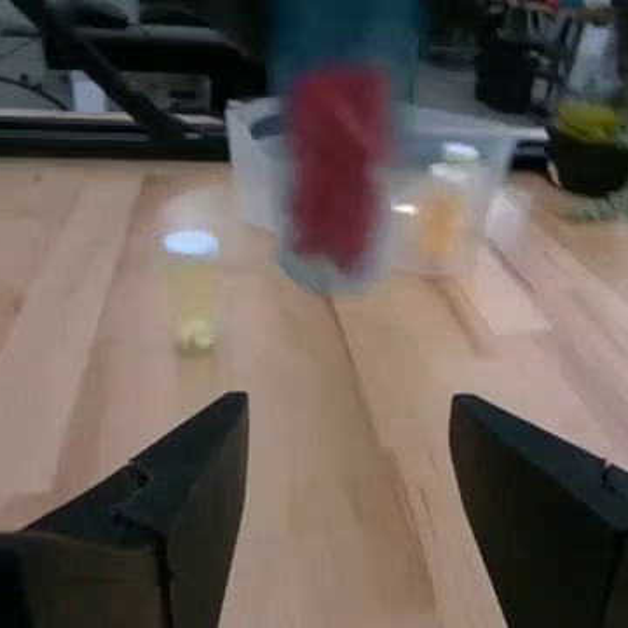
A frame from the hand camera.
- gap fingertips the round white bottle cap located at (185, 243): 19.1 cm.
